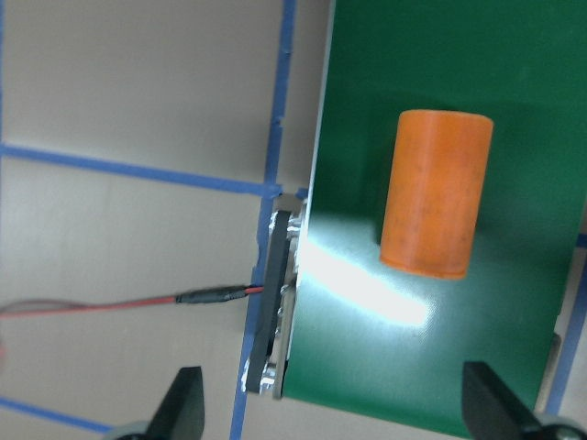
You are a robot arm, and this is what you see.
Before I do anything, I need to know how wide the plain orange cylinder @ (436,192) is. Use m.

About 0.048 m

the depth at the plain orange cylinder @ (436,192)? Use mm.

About 217 mm

